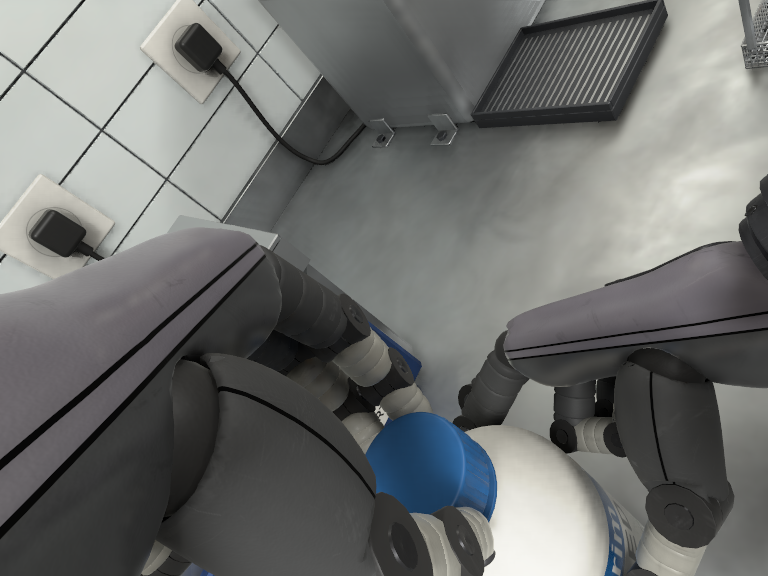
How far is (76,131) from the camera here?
54.6 cm

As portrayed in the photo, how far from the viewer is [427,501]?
0.495 ft

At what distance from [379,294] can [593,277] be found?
20.0 cm

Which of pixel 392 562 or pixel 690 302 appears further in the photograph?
pixel 690 302

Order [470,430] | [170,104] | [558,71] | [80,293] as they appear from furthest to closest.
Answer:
1. [170,104]
2. [558,71]
3. [470,430]
4. [80,293]

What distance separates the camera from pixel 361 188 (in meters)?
0.627

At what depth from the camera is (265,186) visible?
2.257ft

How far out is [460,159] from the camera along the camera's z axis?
21.39 inches

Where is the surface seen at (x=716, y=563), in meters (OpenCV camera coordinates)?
(0.161, 0.133, 0.259)

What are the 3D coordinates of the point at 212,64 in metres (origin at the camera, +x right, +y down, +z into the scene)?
(-0.191, -0.249, 0.598)

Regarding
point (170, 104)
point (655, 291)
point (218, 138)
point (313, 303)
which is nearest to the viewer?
point (313, 303)

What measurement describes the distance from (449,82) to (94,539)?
0.525 metres

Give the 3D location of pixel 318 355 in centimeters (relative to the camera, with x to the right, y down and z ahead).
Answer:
(-2.0, 2.0, 16.1)

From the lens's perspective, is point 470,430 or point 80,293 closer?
point 80,293

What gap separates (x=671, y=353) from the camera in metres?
0.161

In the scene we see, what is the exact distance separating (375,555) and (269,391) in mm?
34

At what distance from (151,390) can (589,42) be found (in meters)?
0.542

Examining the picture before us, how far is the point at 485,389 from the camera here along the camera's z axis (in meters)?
0.221

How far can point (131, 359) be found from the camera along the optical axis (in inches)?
2.58

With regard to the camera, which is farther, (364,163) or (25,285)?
(364,163)

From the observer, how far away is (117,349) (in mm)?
65

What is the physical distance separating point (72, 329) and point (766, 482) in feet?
1.033
